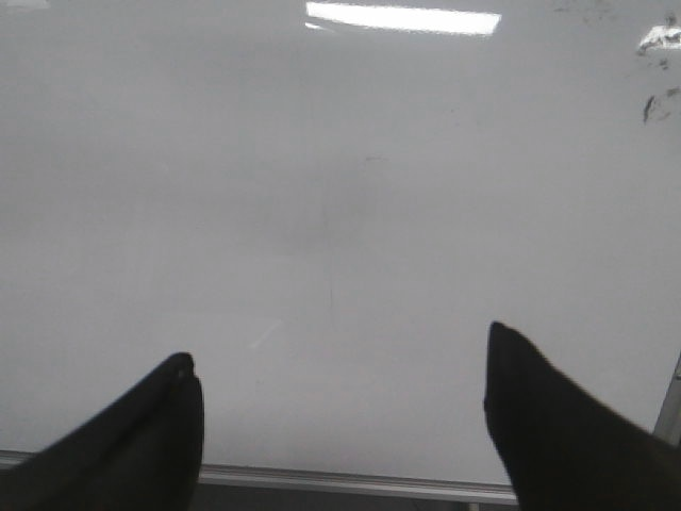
Measured at the fingertips, my distance to the whiteboard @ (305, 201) is 220 mm.
